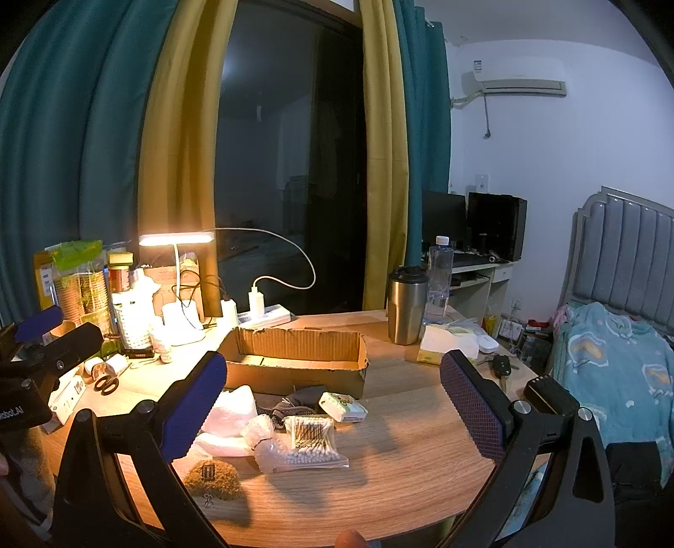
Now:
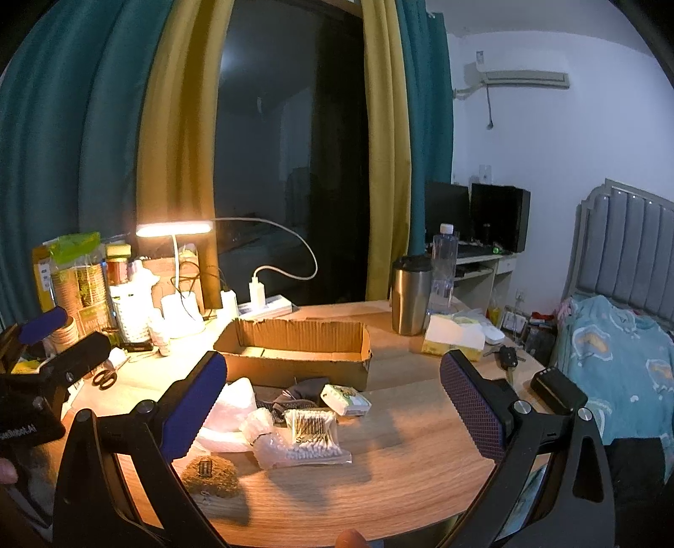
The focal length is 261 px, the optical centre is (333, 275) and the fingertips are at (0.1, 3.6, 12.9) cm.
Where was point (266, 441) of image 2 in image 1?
[267, 446]
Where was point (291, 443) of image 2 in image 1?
[290, 448]
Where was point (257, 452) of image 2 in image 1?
[258, 456]
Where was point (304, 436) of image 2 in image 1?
[303, 441]
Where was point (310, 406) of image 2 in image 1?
[308, 413]
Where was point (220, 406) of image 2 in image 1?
[221, 413]
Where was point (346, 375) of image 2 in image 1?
[344, 383]
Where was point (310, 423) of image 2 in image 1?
[309, 429]
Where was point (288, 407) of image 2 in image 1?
[287, 414]
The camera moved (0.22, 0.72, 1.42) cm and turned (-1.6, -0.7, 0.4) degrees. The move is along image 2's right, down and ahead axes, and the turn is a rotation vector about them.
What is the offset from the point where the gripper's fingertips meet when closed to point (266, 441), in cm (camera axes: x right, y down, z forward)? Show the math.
In image 1: (267, 446)
Lens distortion: too large to triangulate
Estimated depth ≈ 24.2 cm
Right of the camera ≈ -7.5 cm
Down from the camera ≈ 18.6 cm
Offset = (right, down, depth) - fingertips = (-7.5, 18.6, 24.2) - (0.1, 3.6, 12.9) = (-7.6, 15.0, 11.3) cm
Between the fingers? no
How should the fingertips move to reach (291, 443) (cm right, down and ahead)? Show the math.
In image 1: (290, 448)
Lens distortion: too large to triangulate
Estimated depth ≈ 25.7 cm
Right of the camera ≈ -4.9 cm
Down from the camera ≈ 19.7 cm
Offset = (right, down, depth) - fingertips = (-4.9, 19.7, 25.7) - (0.1, 3.6, 12.9) = (-5.0, 16.1, 12.8) cm
Between the fingers? no
